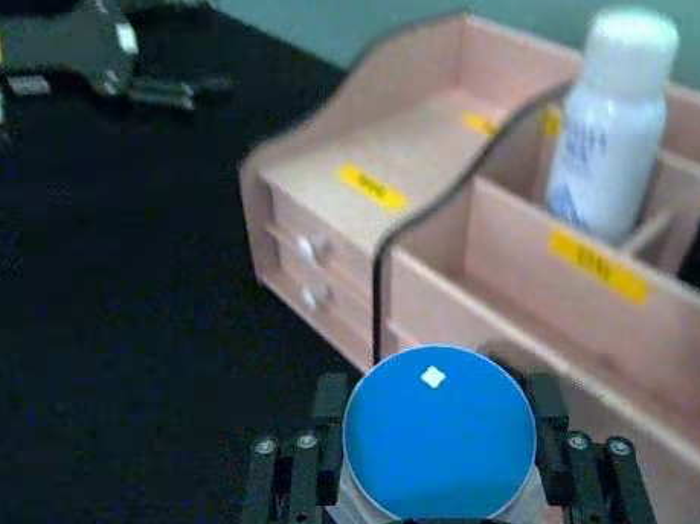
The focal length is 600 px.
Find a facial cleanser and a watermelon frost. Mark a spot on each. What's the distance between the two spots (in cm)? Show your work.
Facial cleanser: at (612, 122), depth ~ 24.9 cm
Watermelon frost: at (439, 434), depth ~ 14.6 cm
Gap in the image plane ~ 11.9 cm
Depth gap = 24.9 - 14.6 = 10.3 cm
Straight-line distance = sqrt(gap in the image plane**2 + depth gap**2) = sqrt(11.9**2 + 10.3**2) = 15.7 cm
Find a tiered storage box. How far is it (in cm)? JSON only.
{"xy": [429, 145], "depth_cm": 37.5}
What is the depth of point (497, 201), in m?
0.295
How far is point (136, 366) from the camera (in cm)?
33.4
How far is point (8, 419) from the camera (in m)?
0.306
